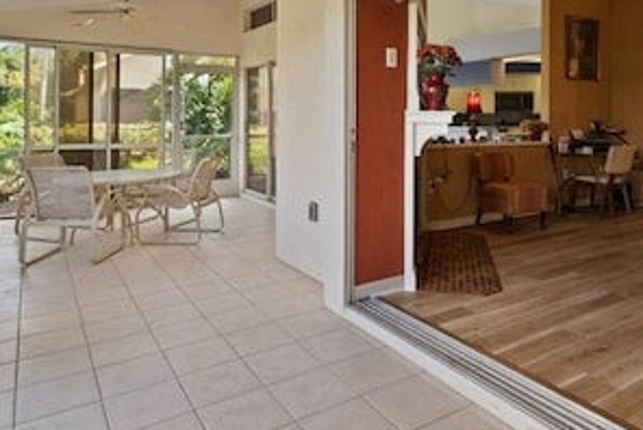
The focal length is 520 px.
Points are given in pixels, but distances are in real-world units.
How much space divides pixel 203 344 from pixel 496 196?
10.4 feet

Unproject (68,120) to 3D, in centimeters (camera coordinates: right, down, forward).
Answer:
(-324, -129, 690)

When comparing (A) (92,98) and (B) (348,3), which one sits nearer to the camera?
(B) (348,3)

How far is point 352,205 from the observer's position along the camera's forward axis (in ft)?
10.9

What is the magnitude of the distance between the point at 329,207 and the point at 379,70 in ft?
3.14

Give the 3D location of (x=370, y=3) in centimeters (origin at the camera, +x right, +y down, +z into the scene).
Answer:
(32, -137, 312)

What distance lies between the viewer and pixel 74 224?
4584 mm

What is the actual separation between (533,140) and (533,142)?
133 mm

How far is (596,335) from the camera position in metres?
2.82

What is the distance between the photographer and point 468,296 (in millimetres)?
3440

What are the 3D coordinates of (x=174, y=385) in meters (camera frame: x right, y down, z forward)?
(-0.64, 0.73, 2.61)

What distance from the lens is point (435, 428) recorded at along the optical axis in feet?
7.29

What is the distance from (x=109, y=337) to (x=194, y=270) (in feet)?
4.05

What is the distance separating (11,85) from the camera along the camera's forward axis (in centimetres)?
650

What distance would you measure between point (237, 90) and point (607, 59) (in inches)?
209

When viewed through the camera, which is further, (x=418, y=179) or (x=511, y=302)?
(x=418, y=179)

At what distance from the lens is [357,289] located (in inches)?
135

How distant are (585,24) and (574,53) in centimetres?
44

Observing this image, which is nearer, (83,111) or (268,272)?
(268,272)

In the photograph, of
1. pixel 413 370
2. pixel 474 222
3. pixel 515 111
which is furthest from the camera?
pixel 515 111

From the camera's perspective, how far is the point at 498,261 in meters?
4.19

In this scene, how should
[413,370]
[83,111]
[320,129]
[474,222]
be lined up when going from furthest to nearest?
[83,111], [474,222], [320,129], [413,370]

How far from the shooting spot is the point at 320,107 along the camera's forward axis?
3904 mm
